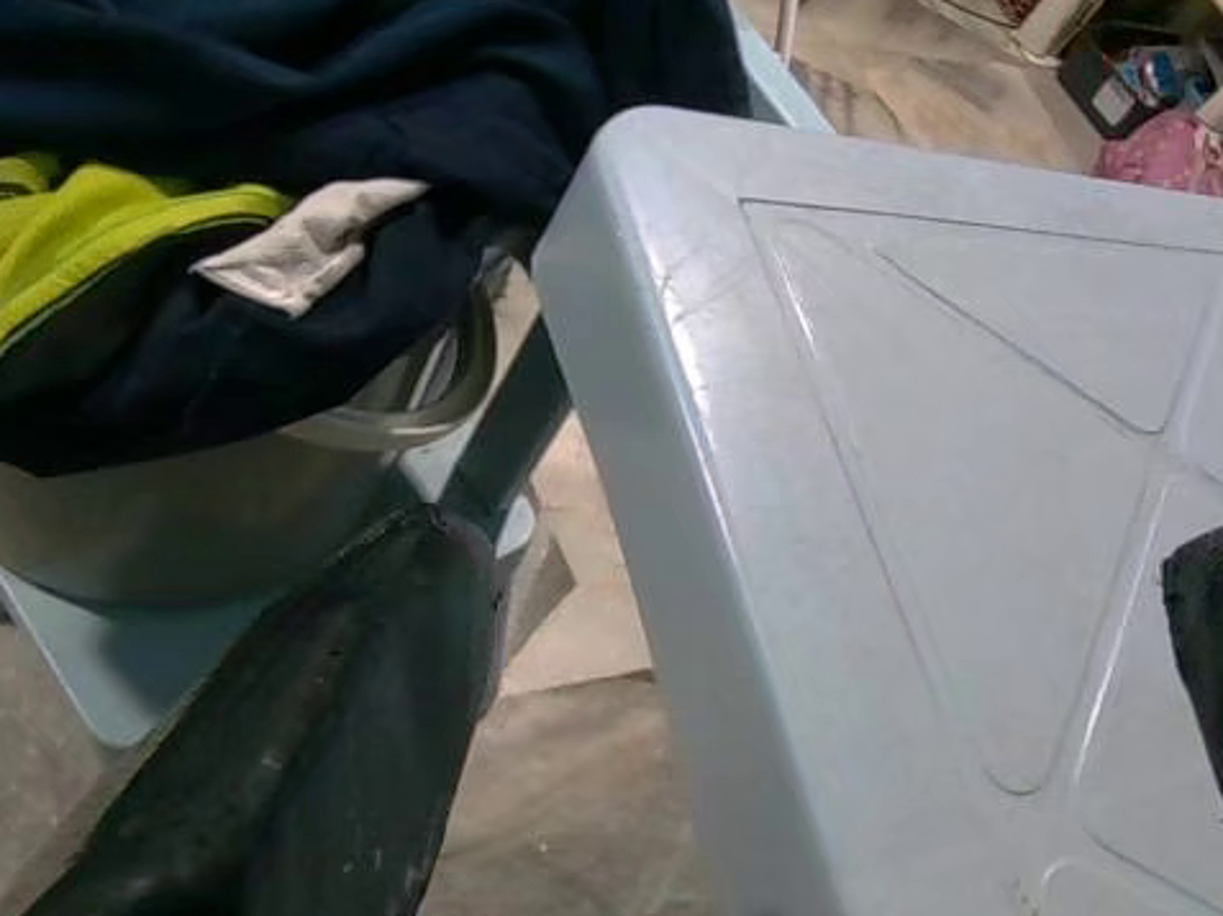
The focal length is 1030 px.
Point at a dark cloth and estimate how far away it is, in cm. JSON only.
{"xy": [170, 363], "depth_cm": 31.6}
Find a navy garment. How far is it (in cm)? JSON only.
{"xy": [296, 39], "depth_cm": 37.8}
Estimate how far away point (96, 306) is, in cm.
31.1
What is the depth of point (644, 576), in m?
0.193
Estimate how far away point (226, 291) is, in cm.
32.9
